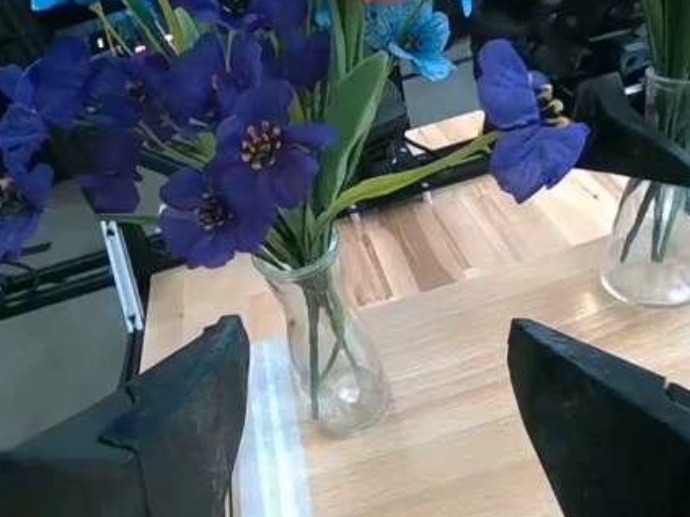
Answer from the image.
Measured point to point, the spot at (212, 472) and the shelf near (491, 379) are 0.300 m apart.
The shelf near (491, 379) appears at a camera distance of 0.354 m.
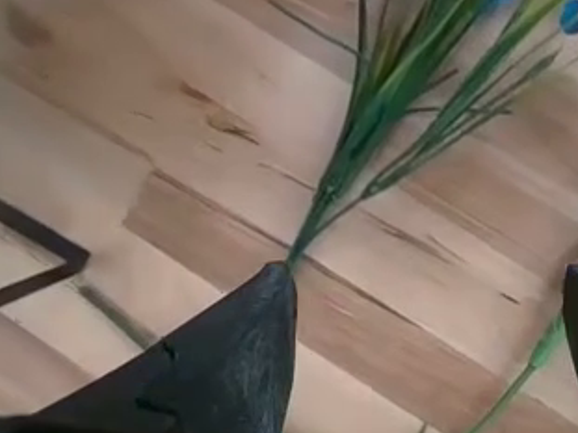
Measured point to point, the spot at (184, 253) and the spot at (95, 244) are 0.054 m apart.
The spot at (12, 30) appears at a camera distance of 0.352 m.
